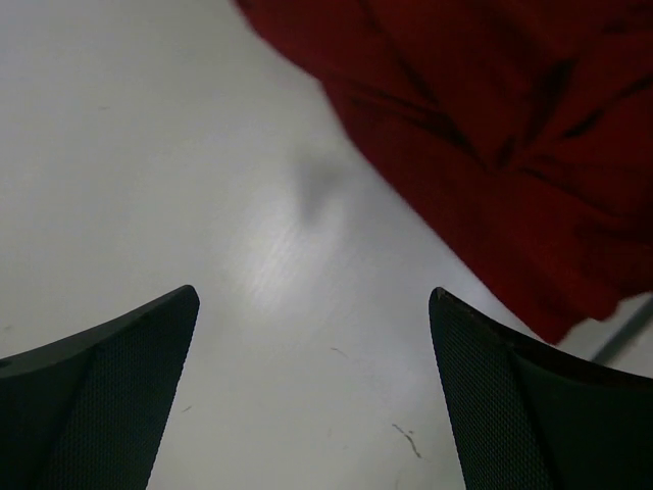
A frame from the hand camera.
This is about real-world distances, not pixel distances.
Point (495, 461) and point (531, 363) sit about 2.7 cm from each other.
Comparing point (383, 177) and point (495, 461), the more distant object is point (383, 177).
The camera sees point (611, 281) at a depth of 25.1 cm.
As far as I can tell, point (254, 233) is 30.5 cm from the camera.
